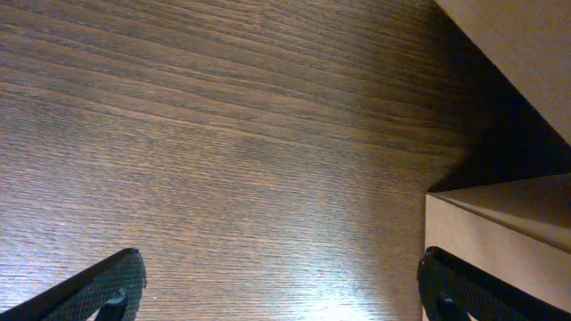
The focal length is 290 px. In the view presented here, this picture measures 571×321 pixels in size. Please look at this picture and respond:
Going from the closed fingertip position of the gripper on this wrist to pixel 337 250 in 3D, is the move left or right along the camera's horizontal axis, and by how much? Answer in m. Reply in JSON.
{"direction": "right", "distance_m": 0.030}

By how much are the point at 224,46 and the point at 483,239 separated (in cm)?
14.5

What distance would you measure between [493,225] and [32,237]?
20.3cm

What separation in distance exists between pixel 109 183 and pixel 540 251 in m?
0.18

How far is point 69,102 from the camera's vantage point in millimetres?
126

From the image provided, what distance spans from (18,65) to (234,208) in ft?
0.36

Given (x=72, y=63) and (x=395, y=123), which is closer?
(x=72, y=63)

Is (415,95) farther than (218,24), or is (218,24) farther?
(415,95)

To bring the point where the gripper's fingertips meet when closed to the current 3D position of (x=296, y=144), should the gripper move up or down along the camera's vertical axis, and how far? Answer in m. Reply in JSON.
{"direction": "up", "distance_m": 0.042}

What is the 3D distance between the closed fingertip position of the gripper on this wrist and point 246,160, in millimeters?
64

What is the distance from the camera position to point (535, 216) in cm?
11.1

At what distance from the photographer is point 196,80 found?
0.444 feet

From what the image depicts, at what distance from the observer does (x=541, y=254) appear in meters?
0.10

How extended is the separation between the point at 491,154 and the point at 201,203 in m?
0.17

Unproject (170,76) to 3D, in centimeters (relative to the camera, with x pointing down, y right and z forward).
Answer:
(-3.9, -5.3, 13.3)

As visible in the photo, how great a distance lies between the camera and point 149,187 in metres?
0.14

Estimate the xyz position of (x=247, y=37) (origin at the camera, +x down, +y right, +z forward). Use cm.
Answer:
(-5.9, -1.8, 13.7)

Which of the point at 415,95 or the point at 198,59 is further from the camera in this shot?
the point at 415,95

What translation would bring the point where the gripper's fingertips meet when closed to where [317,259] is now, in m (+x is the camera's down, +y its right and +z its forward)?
(0.021, 0.018, 0.066)

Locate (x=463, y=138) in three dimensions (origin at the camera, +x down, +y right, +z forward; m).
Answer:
(-0.013, 0.103, 0.168)

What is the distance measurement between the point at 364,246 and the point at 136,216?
0.402 feet

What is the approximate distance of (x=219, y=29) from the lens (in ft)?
0.44

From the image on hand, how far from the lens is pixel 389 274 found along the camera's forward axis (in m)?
0.17

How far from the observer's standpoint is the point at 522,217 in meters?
0.11

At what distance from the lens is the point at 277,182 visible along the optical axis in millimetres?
150
